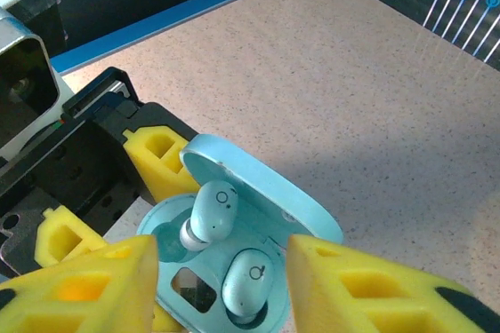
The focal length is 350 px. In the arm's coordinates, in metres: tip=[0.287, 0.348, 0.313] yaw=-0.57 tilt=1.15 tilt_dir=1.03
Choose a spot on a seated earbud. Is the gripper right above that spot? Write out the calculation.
Seated earbud: pixel (246, 282)
Going straight down, the gripper lands at: (231, 298)
Offset right in the image ≈ 0.006 m
Offset up in the image ≈ 0.005 m
Image right, in the arm's axes = (cos(yaw), sin(yaw)) = (cos(-0.57), sin(-0.57)) = (0.842, -0.540)
Image up, in the arm's axes = (-sin(yaw), cos(yaw)) = (0.540, 0.842)
Move = offset right × image right + offset up × image up = 0.006 × (0.842, -0.540) + 0.005 × (0.540, 0.842) = (0.008, 0.001) m
Target = tip + move = (0.287, 0.348) + (0.008, 0.001) = (0.295, 0.349) m
Length of the move = √(0.008² + 0.001²) = 0.008 m
Lined up (within 0.02 m)? 0.008 < 0.02, so yes
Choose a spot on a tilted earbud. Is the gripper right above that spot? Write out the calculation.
Tilted earbud: pixel (214, 216)
Going straight down, the gripper lands at: (231, 298)
Offset right in the image ≈ -0.003 m
Offset up in the image ≈ 0.018 m
Image right, in the arm's axes = (cos(yaw), sin(yaw)) = (cos(-0.57), sin(-0.57)) = (0.842, -0.540)
Image up, in the arm's axes = (-sin(yaw), cos(yaw)) = (0.540, 0.842)
Move = offset right × image right + offset up × image up = -0.003 × (0.842, -0.540) + 0.018 × (0.540, 0.842) = (0.007, 0.017) m
Target = tip + move = (0.287, 0.348) + (0.007, 0.017) = (0.294, 0.365) m
Length of the move = √(0.007² + 0.017²) = 0.018 m
Lined up (within 0.02 m)? 0.018 < 0.02, so yes
